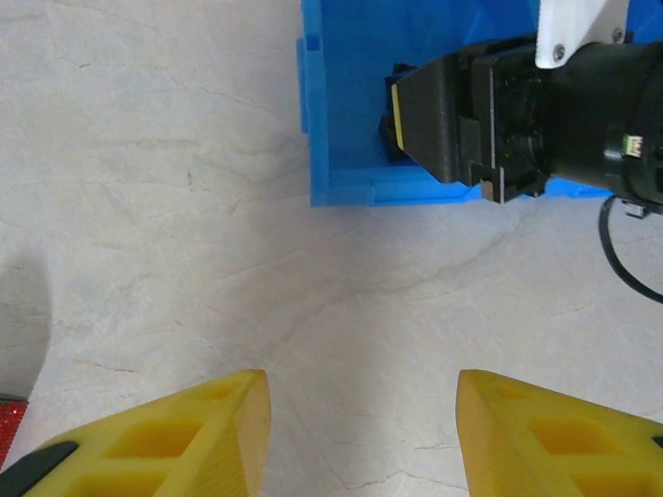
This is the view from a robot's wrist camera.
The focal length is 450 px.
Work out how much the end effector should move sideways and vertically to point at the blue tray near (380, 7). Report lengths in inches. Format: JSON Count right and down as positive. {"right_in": 0.8, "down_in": -2.9}
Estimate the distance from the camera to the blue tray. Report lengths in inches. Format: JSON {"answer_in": 16.0}
